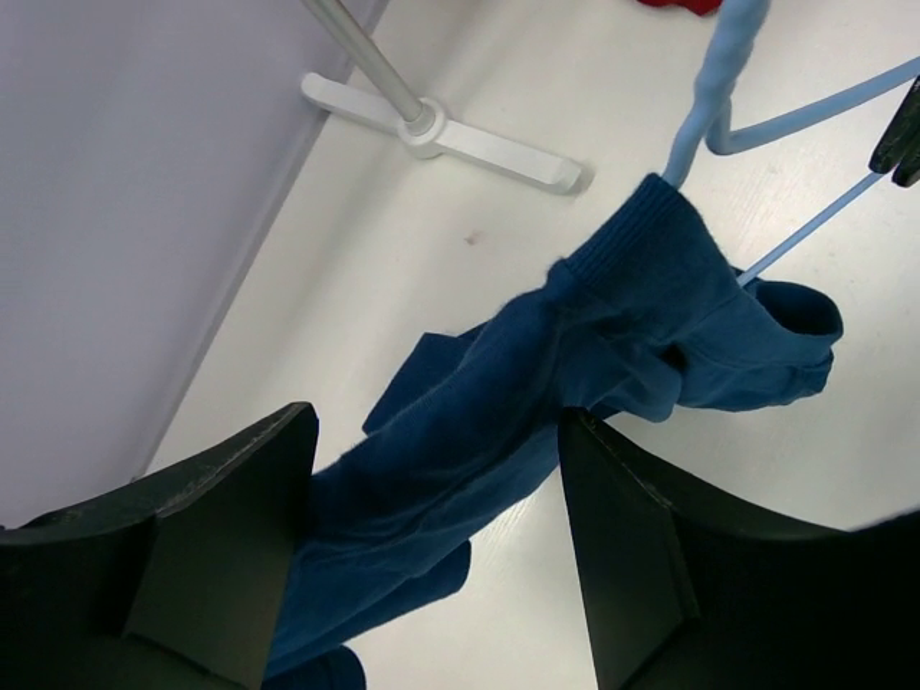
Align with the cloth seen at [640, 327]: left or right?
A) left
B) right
B

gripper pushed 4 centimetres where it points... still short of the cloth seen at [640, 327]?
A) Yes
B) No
B

